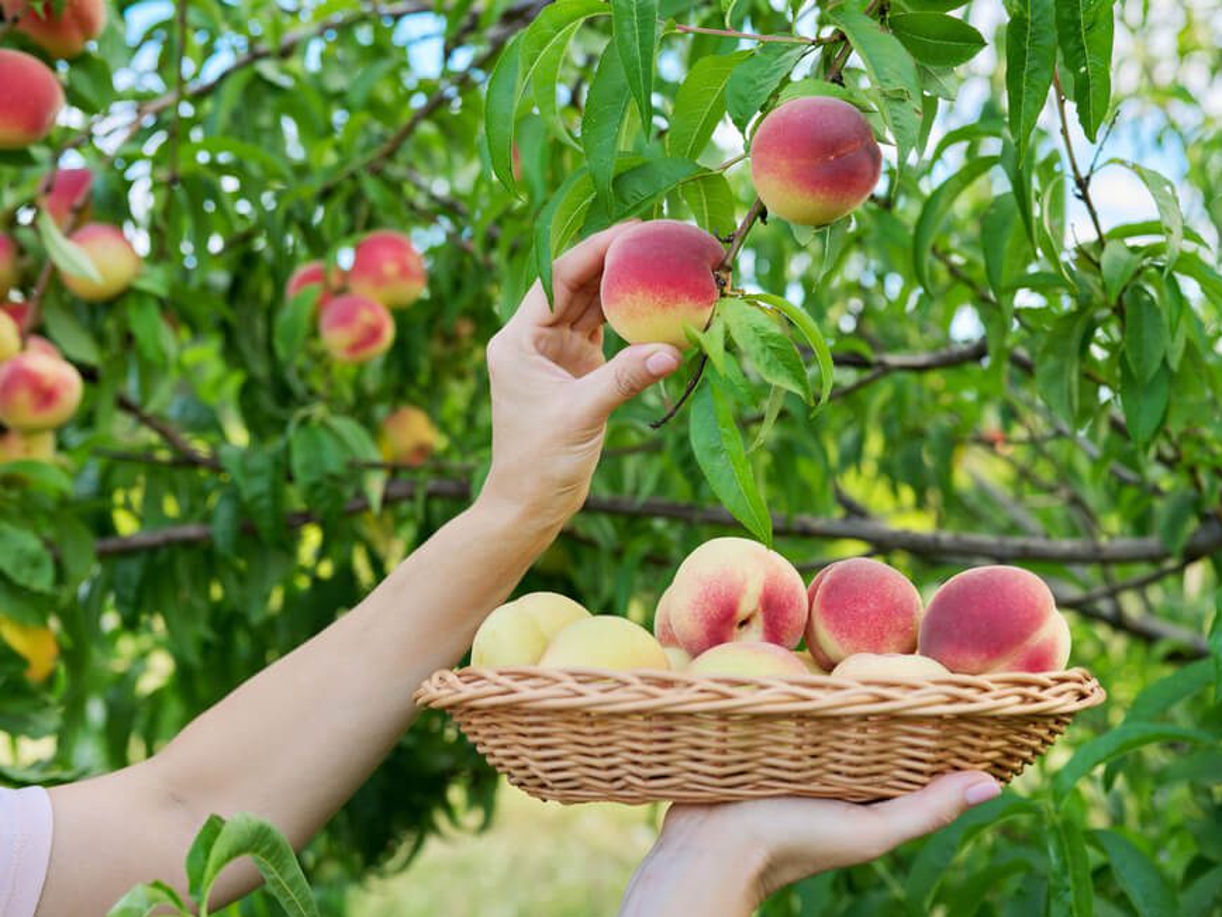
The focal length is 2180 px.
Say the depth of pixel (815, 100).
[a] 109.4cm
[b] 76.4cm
[a]
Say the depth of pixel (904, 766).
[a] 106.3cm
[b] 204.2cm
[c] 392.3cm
[a]
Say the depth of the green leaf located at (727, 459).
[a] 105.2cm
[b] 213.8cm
[a]
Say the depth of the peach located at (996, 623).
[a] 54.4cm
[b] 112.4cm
[b]
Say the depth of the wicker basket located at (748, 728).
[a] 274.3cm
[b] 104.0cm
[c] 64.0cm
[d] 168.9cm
[b]
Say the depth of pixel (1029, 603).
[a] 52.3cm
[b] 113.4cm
[b]
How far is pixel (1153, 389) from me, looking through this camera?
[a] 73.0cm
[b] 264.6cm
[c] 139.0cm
[c]
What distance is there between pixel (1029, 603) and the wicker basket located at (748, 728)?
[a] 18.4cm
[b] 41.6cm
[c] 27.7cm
[a]
